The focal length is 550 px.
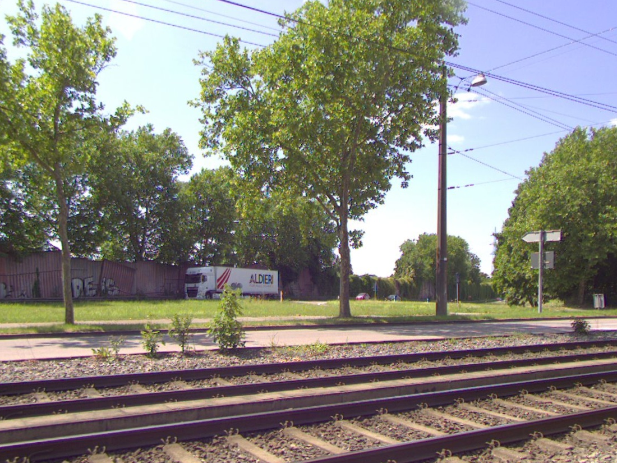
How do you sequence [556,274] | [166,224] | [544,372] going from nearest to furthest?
[544,372] → [556,274] → [166,224]

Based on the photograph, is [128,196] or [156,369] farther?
[128,196]

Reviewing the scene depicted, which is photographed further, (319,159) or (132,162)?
(132,162)

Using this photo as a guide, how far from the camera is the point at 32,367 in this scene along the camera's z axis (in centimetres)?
843

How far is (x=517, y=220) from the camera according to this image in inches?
2123

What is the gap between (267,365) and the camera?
9.25 metres

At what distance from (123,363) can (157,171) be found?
5498 centimetres

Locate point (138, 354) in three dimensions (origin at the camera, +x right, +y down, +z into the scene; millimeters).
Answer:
(-3117, 2160, 9713)

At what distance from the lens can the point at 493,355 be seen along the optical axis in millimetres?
11854

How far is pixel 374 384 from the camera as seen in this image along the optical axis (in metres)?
7.32

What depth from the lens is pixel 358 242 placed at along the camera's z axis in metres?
24.9

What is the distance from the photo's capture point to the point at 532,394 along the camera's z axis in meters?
7.81

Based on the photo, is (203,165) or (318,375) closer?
(318,375)

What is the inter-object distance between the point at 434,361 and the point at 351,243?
14448mm

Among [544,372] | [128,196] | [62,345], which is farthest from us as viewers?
[128,196]

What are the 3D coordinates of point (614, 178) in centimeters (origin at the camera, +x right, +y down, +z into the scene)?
(2551, -415, 5000)

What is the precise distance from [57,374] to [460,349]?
815 centimetres

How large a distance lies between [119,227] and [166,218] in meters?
5.22

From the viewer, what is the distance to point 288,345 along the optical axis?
1163 centimetres

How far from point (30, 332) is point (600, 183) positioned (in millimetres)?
46432

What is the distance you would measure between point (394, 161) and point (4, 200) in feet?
110

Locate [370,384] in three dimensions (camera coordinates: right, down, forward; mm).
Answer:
(814, 1955, 7365)

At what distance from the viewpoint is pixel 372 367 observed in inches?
385
